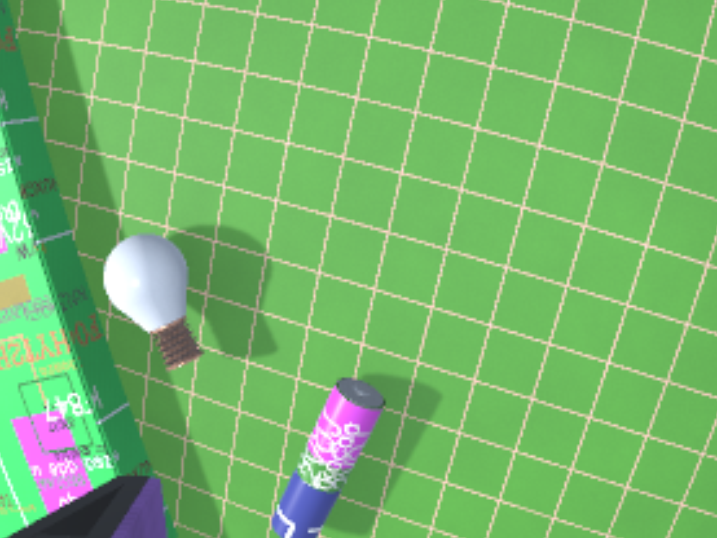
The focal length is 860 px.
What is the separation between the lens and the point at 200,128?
230 mm

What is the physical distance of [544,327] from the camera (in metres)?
0.212

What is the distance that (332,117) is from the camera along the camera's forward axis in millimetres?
218

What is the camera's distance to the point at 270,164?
0.226 meters

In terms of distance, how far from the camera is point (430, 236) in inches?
8.54

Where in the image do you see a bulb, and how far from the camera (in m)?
(154,293), 0.222 m

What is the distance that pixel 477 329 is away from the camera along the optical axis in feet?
0.716

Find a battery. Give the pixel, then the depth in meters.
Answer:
(327, 461), 0.224 meters
